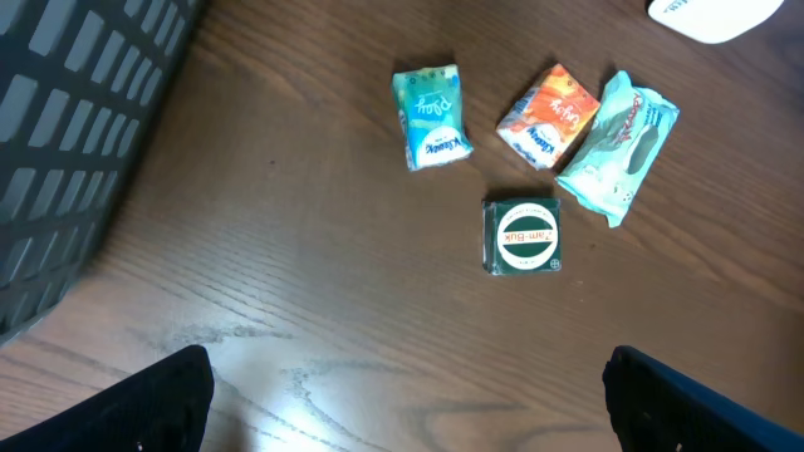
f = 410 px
**Any idea how wide the dark-green box is?
1: 6.5 centimetres 2: 11.3 centimetres 3: 19.8 centimetres**
1

